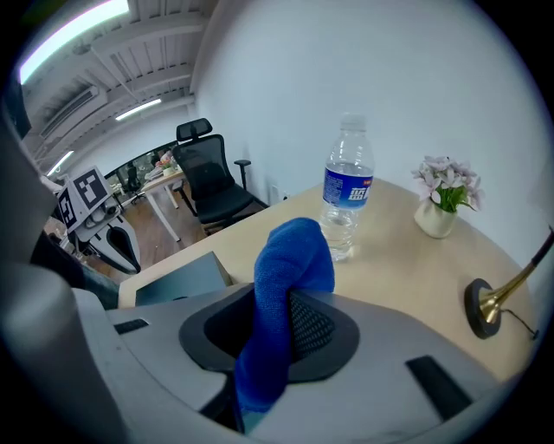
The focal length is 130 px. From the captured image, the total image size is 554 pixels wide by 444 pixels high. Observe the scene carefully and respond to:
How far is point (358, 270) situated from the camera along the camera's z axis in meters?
0.21

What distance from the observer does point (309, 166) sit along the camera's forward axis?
0.82m

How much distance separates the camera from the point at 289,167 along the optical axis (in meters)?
0.96

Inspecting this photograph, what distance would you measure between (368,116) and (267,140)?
81.5 centimetres

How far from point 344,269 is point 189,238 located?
1.60 m

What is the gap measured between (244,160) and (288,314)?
1147 millimetres

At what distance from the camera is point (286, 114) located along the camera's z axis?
753 millimetres

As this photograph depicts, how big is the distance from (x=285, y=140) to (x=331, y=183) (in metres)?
0.91

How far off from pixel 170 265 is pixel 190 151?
42.27 inches

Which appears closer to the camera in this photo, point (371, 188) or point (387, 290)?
point (387, 290)

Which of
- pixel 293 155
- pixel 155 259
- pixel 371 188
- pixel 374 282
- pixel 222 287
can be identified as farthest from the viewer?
pixel 155 259

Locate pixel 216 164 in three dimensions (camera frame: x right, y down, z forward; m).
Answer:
(-0.541, -0.533, 1.101)

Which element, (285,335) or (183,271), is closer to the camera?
(285,335)

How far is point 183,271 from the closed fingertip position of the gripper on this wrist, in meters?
0.15

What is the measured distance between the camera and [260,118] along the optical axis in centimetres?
94.7

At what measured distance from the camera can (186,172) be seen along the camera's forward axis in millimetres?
965

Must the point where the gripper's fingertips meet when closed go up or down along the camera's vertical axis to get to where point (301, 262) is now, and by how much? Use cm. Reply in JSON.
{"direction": "up", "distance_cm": 2.0}

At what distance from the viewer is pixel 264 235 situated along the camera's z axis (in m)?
0.31

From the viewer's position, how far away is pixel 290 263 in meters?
0.10

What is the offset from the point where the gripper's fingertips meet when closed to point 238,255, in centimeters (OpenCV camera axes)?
(-7.1, 2.0, 16.4)

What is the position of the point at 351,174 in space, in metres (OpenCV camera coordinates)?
(0.089, -0.054, 0.134)

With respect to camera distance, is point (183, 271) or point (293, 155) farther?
point (293, 155)

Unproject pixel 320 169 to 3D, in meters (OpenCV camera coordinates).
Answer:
(0.288, -0.325, 0.759)

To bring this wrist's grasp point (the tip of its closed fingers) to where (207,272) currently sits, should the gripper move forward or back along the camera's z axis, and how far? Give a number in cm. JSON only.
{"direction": "forward", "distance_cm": 5.9}

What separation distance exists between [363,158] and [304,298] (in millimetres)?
159

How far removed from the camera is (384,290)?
0.17m

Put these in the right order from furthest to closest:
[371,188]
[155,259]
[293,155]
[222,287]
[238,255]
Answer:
[155,259] > [293,155] > [371,188] > [238,255] > [222,287]
